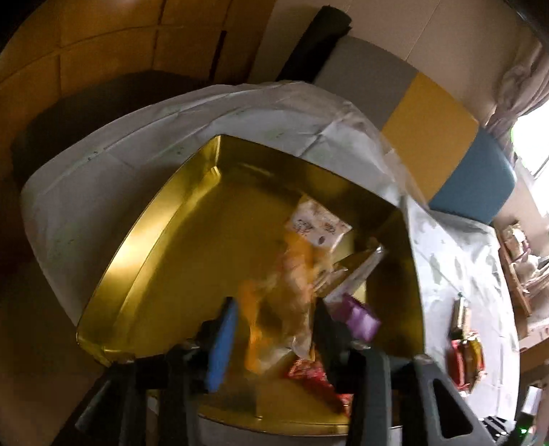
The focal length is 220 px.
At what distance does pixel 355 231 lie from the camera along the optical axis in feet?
0.967

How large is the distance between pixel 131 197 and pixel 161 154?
0.091 m

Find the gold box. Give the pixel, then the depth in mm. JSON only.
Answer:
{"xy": [152, 244], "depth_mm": 190}

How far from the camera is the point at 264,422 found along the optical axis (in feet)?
0.388

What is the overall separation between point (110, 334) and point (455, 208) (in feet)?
4.022

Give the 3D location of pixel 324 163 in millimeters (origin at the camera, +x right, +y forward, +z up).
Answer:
(90, 388, 110)

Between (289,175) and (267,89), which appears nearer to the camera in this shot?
(289,175)

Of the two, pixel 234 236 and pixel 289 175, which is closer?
pixel 234 236

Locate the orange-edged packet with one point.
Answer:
[279, 316]

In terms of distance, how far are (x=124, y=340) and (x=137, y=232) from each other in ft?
0.296

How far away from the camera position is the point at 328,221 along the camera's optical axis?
9.91 inches

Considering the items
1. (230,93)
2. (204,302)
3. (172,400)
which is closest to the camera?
(172,400)

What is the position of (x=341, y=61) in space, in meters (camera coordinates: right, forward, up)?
(0.299, 0.774, 0.743)

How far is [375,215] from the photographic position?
29.7cm

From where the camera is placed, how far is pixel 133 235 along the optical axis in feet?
0.482

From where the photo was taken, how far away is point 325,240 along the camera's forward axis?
0.736ft

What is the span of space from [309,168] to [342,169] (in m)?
0.146

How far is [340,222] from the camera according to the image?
0.259 meters

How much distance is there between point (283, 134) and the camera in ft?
1.360
